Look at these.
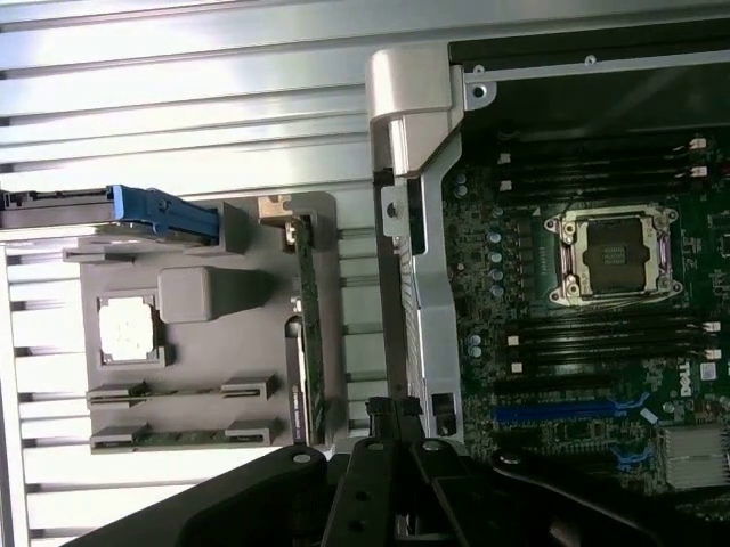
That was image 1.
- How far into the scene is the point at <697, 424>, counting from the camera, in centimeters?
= 34.6
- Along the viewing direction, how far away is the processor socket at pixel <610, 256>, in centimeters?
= 34.4
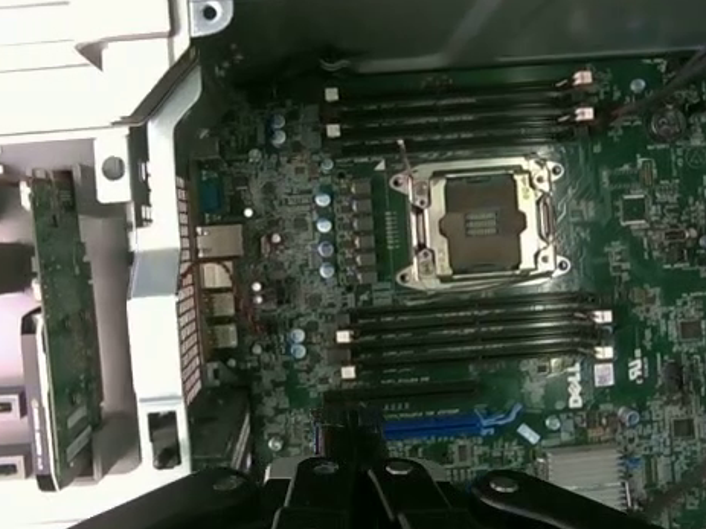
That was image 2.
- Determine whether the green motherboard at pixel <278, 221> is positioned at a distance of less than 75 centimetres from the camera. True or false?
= True.
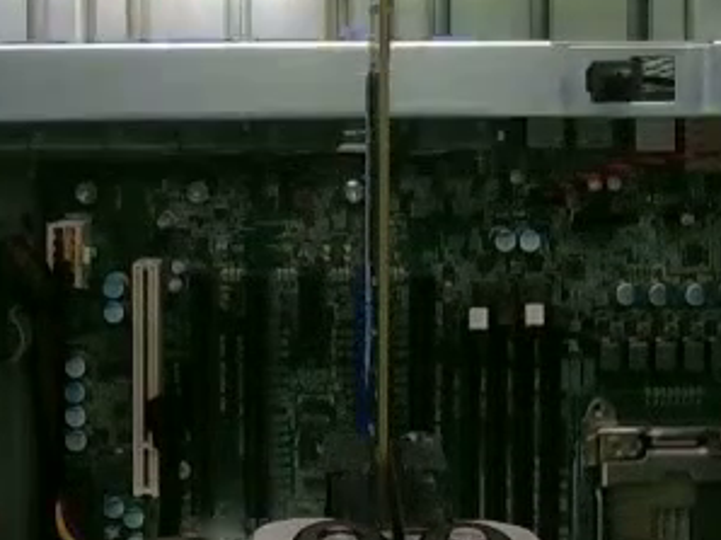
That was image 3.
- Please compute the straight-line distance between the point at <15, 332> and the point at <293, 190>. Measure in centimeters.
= 11.2
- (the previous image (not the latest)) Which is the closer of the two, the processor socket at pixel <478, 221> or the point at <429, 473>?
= point at <429, 473>
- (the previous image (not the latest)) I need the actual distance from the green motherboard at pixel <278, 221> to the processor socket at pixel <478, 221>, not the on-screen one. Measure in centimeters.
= 11.7
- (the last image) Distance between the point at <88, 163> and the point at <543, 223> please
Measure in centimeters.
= 17.3
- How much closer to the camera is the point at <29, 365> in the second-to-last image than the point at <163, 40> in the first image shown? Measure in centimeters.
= 9.3
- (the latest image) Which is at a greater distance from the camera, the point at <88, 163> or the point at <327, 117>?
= point at <88, 163>
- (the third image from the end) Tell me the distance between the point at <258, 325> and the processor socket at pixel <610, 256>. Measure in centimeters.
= 28.3
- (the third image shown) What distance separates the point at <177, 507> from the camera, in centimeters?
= 36.5
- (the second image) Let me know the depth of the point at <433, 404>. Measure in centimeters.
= 36.3
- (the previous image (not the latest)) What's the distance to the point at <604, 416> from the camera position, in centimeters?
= 37.1
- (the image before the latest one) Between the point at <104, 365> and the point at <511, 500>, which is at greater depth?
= point at <104, 365>
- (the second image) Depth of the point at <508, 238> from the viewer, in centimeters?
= 35.9
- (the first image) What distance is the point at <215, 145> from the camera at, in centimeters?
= 37.7
